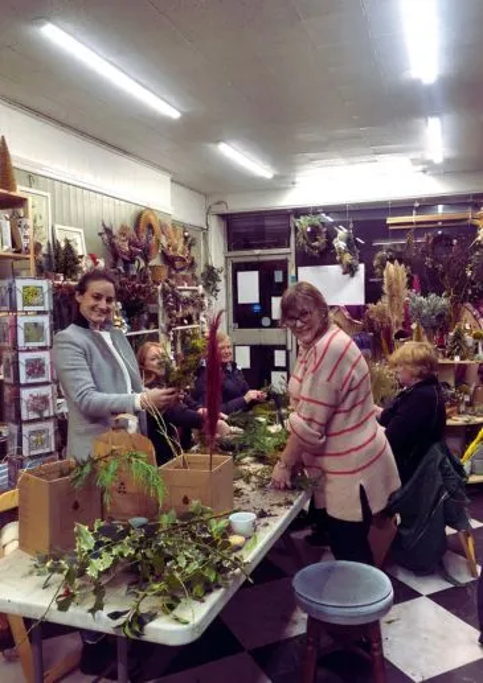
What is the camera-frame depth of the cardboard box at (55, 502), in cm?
160.2
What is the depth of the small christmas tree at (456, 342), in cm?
491.4
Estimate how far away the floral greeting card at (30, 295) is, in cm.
363.5
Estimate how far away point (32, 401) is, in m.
3.604
